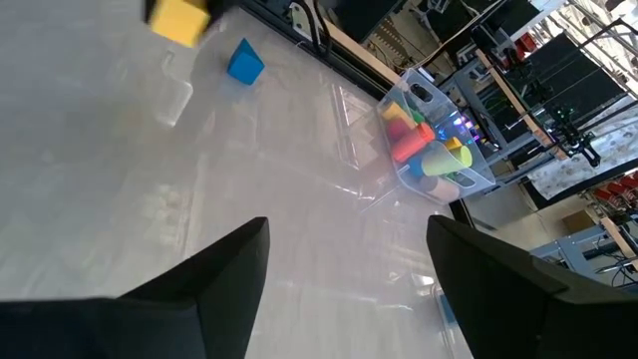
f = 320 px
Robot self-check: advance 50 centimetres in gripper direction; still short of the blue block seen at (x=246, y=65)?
nope

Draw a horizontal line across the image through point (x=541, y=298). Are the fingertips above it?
yep

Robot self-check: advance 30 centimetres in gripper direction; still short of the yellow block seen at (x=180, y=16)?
nope

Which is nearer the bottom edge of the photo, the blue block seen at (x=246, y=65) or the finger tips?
the finger tips

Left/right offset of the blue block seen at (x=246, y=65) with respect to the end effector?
8.5 centimetres to the left

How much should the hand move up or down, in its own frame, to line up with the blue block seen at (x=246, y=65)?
4.8 centimetres up

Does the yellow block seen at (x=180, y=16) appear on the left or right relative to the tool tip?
left

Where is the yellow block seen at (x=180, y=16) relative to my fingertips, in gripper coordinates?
10.9 centimetres to the left, then 8.4 centimetres up, then 15.9 centimetres forward

